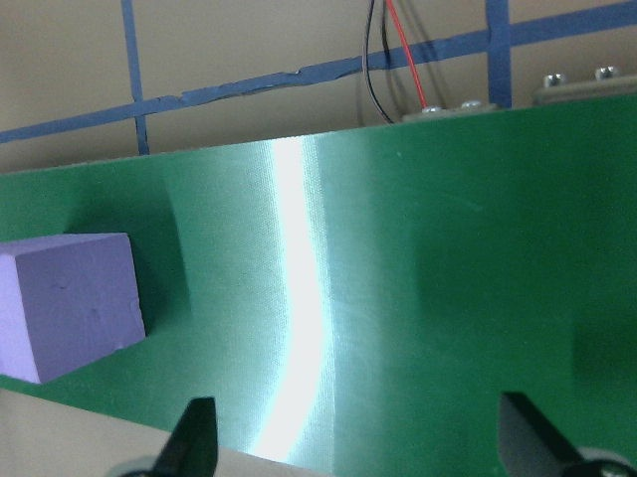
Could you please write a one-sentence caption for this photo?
A purple block sits at the left of a shiny green surface, with blue tape lines and thin wires beyond it.
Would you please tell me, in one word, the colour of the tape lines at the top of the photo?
Blue
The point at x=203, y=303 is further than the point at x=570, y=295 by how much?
The point at x=203, y=303 sits 0.075 m further back.
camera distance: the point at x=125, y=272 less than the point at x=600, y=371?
no
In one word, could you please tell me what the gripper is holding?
Nothing
